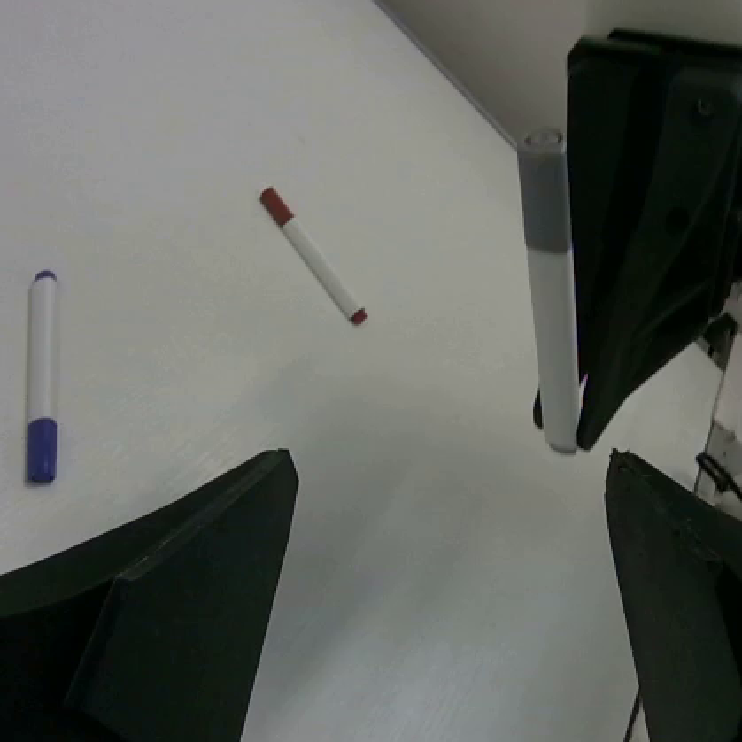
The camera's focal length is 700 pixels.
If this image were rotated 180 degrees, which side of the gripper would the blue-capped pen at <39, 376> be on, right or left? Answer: right
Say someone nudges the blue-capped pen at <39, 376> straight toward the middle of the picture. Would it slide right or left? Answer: right
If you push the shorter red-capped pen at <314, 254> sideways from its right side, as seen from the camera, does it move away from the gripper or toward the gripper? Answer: away from the gripper
